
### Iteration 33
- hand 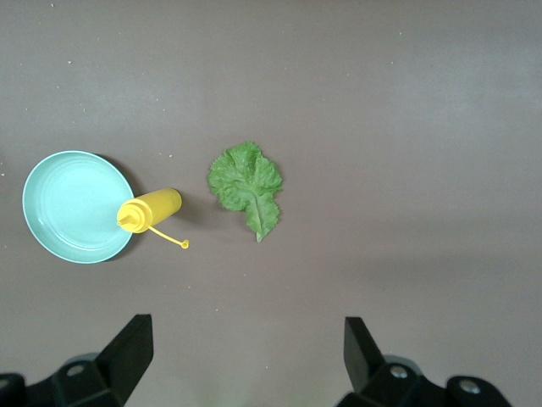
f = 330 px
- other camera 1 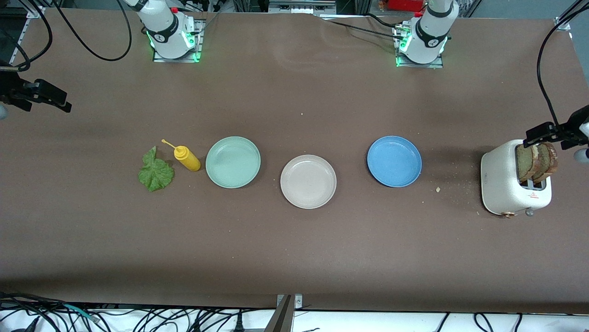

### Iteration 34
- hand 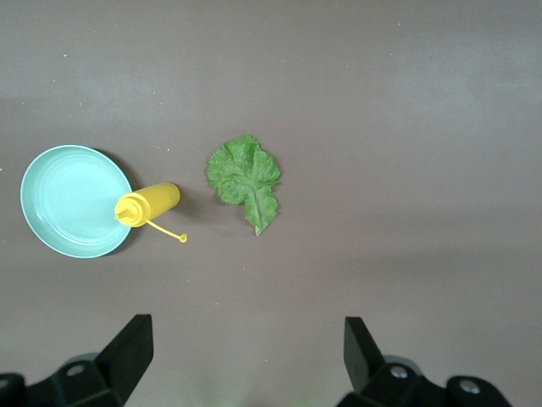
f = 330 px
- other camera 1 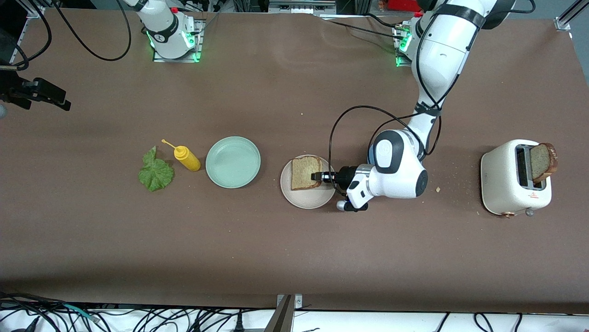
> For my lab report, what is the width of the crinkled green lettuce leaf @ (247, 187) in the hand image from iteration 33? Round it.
15 centimeters
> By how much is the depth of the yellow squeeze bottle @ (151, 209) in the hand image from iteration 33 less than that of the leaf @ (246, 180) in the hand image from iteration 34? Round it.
11 centimeters
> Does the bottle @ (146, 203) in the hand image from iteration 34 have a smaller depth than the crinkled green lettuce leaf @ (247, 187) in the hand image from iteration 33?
yes
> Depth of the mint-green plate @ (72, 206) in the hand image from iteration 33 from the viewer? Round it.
58 centimeters
